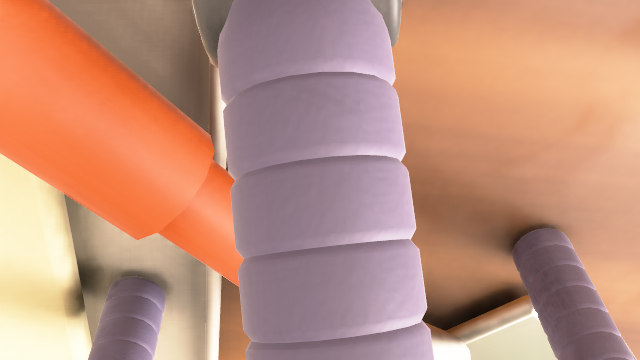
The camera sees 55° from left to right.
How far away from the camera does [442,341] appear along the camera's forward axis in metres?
0.15

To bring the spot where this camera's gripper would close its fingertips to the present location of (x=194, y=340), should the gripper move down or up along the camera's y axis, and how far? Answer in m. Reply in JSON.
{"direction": "down", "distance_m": 0.045}

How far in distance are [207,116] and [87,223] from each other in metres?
0.04

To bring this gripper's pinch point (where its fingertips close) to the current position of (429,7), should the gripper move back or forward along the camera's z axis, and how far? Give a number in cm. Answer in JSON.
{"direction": "back", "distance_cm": 2.5}

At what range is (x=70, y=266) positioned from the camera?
5.31 inches

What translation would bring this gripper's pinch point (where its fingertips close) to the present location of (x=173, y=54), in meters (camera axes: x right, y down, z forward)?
(-0.027, -0.022, -0.024)

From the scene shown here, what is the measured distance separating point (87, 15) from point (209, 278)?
2.43 inches

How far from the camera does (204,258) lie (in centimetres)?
10.7

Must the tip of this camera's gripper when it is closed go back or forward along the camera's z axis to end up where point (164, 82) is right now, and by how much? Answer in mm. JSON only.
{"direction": "back", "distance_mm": 20}

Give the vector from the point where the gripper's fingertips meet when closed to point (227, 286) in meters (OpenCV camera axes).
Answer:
(-0.025, 0.028, 0.024)

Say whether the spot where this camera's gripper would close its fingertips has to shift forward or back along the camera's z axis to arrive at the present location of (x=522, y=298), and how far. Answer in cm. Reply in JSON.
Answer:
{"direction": "forward", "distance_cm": 2.6}

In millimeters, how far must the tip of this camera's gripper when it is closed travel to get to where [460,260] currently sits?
45

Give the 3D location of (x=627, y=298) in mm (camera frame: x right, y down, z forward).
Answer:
(84, 32, 167)

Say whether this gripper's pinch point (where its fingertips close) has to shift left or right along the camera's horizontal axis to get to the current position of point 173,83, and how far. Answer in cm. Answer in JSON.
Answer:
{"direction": "left", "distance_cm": 2.8}

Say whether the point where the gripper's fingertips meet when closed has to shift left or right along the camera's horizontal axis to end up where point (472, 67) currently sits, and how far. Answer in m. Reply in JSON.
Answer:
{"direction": "right", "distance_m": 0.028}

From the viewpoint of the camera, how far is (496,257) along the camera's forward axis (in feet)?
0.50

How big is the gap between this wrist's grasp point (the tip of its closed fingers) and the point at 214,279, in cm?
3.4

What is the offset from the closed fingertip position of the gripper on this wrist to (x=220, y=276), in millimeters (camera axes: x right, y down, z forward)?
(-24, 23, 9)

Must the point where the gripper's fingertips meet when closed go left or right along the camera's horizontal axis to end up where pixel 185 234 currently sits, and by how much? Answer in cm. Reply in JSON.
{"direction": "left", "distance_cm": 2.3}

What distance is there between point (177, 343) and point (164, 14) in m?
0.10
